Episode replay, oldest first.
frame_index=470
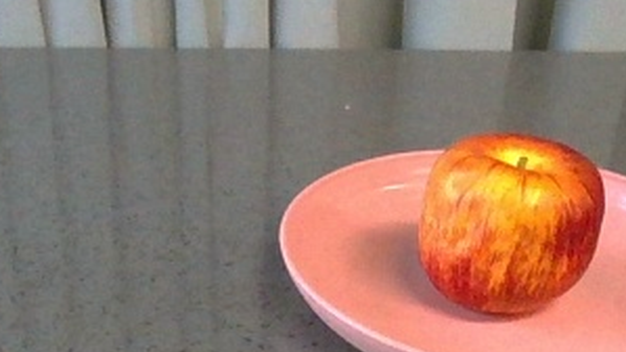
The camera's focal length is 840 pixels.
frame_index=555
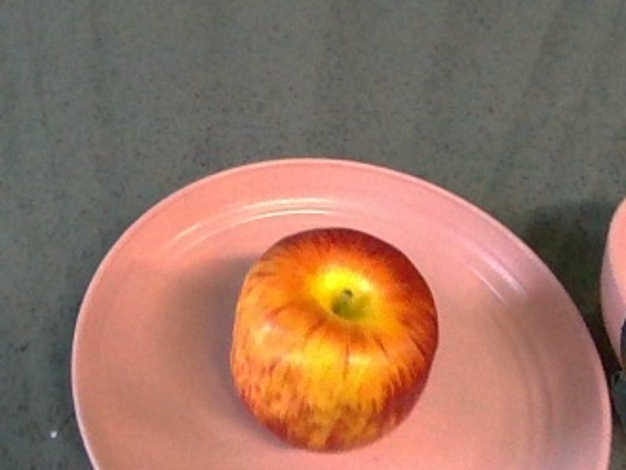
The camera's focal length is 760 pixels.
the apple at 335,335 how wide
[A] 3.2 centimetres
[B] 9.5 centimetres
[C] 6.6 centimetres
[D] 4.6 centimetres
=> [C] 6.6 centimetres
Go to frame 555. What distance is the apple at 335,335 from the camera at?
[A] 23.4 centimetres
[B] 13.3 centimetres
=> [A] 23.4 centimetres
